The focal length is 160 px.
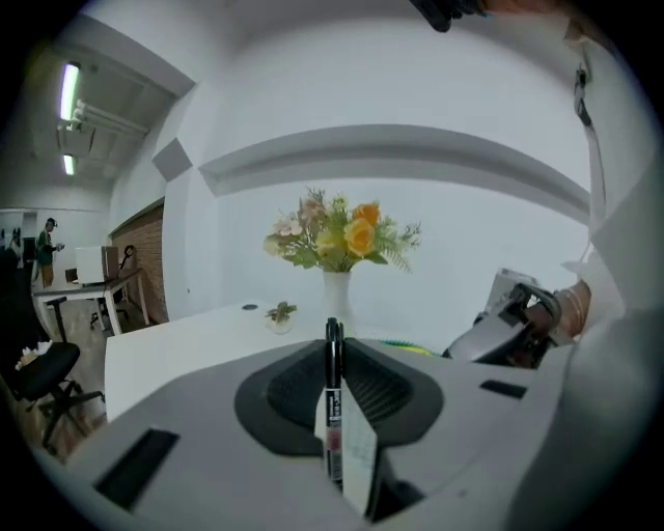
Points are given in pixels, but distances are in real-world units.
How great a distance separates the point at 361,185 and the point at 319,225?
0.470 m

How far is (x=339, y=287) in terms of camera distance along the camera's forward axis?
0.944 feet

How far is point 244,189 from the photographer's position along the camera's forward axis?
0.776 metres

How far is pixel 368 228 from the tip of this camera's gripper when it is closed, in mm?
131

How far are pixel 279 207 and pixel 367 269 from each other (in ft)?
1.700

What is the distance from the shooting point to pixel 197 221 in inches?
29.46

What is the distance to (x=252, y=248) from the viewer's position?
78.8 centimetres

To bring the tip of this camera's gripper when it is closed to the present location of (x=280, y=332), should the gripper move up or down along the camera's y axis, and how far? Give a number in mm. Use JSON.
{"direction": "down", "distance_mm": 138}

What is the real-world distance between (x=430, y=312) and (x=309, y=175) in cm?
83.1

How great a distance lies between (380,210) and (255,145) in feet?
2.119

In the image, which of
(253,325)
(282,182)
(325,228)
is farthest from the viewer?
(282,182)

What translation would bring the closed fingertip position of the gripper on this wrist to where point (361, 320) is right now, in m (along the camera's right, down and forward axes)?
(0.118, 0.198, 0.566)

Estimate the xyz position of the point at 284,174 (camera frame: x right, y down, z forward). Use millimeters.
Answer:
(-246, -460, 708)

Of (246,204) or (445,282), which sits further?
(246,204)

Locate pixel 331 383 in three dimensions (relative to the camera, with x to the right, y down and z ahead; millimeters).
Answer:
(-1, 86, 99)

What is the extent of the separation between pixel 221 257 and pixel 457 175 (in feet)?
4.353

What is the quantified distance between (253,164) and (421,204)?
2.943 ft

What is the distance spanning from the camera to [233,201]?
0.801m

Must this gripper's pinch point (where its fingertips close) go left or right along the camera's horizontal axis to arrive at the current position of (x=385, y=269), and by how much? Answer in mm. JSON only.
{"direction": "right", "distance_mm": 209}

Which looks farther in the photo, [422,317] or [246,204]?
[246,204]

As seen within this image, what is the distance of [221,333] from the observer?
1.240 feet

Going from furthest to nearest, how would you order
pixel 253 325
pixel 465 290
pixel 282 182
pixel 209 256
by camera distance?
pixel 209 256
pixel 282 182
pixel 465 290
pixel 253 325

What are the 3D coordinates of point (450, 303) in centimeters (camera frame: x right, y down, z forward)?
(50.8, 16.5, 57.6)

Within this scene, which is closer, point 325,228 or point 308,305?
point 325,228

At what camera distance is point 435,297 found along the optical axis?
59.2 cm

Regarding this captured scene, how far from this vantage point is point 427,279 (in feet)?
1.952

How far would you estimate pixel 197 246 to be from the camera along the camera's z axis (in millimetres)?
763
